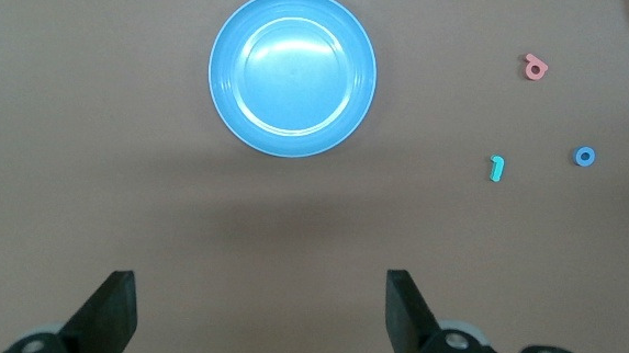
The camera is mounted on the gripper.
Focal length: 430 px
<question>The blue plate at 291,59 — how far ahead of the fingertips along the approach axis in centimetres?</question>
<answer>36.4 cm</answer>
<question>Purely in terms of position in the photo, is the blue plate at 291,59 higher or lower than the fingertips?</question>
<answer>higher</answer>
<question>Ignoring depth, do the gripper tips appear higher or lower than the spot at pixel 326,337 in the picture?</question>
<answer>higher</answer>
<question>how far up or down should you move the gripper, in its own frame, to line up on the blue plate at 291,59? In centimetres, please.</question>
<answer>10.2 cm up</answer>
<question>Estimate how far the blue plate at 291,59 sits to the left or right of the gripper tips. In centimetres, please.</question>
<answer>1.3 cm to the right</answer>
